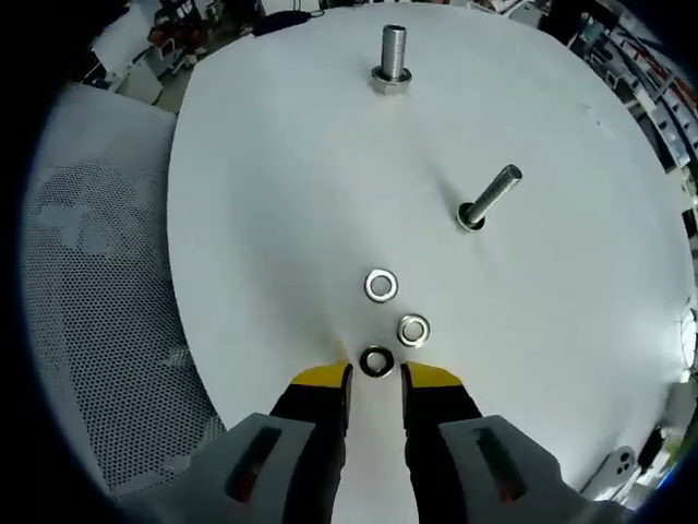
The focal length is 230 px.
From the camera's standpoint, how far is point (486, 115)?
163 millimetres

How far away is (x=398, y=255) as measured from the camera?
0.450 ft

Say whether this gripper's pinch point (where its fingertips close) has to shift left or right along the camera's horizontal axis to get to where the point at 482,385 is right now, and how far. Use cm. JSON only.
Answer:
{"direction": "right", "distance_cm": 6.5}

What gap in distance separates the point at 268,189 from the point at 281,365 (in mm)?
118

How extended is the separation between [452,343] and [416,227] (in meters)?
0.075

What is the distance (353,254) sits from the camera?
13.8 cm

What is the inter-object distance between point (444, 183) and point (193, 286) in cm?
19.5

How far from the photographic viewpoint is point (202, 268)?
137 mm

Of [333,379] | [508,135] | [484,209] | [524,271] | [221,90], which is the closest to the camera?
[333,379]

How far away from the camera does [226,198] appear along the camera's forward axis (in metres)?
0.148

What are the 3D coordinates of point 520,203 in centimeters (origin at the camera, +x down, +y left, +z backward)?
(-4.6, -11.9, -14.4)

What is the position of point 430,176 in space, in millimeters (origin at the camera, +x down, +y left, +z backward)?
(-60, -45, -148)

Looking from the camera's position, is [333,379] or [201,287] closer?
[333,379]

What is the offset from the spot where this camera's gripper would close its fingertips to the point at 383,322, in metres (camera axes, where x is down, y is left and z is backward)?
(-0.021, 0.001, -0.002)

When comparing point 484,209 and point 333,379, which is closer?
point 333,379

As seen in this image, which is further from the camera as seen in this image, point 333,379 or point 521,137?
point 521,137

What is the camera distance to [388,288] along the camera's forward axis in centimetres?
13.3

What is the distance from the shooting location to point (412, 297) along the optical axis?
0.434 feet

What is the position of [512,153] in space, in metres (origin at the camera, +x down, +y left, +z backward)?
(-0.095, -0.127, -0.154)

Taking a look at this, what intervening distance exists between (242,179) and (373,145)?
0.103 metres

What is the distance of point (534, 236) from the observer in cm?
13.9

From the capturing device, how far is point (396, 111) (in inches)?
6.37

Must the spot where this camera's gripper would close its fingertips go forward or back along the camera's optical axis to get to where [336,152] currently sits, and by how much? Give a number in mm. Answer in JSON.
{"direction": "forward", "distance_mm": 25}

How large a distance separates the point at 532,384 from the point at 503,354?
0.142ft

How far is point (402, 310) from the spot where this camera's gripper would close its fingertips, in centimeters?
3.0

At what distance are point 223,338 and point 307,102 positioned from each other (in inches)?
8.08

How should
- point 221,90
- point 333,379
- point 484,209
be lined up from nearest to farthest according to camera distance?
point 333,379 → point 484,209 → point 221,90
